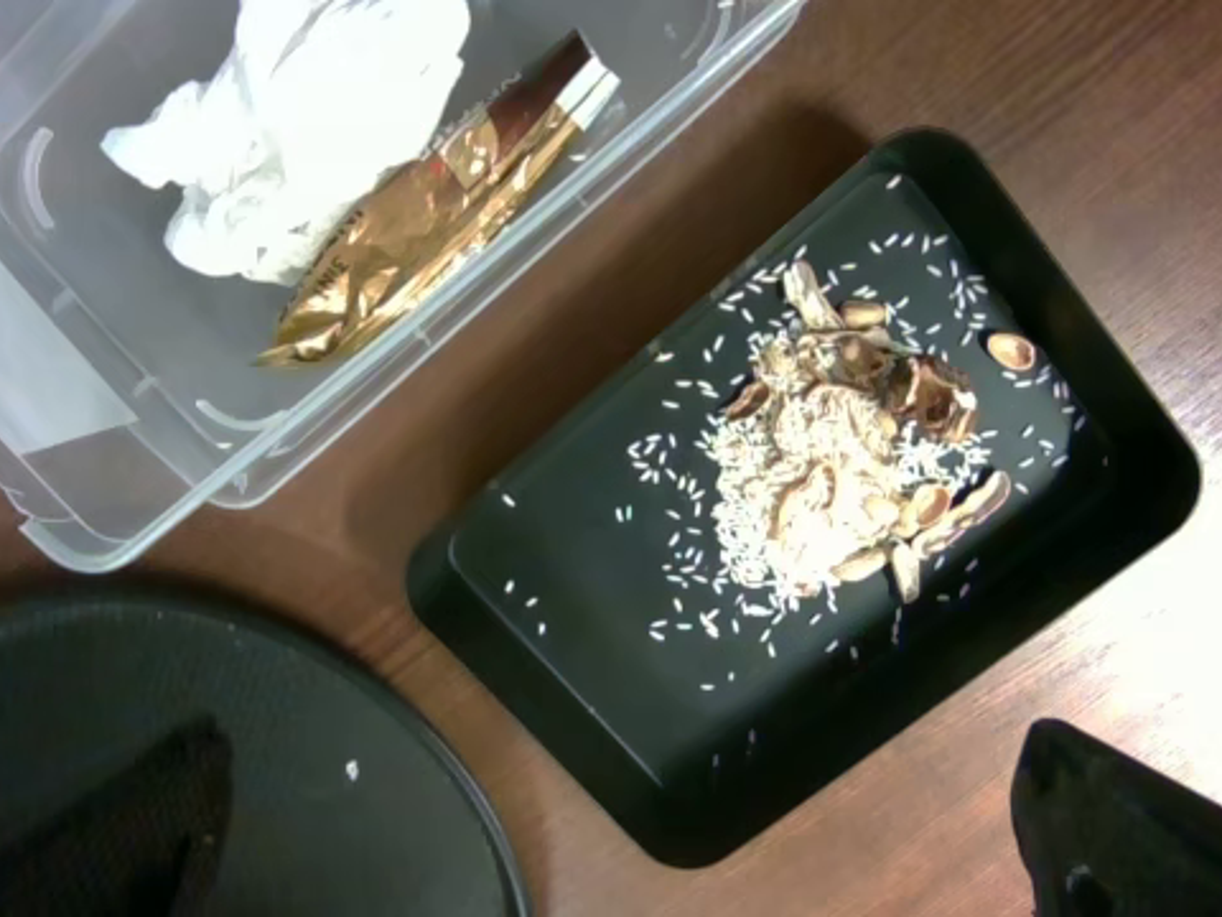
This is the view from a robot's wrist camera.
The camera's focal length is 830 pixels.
Prompt: The black tray located at (701,727) less wide than 0.1 m?
Response: nope

Prompt: What is the maximum extent of the black tray located at (701,727) (meters)? Tell me briefly.
Response: 0.28 m or so.

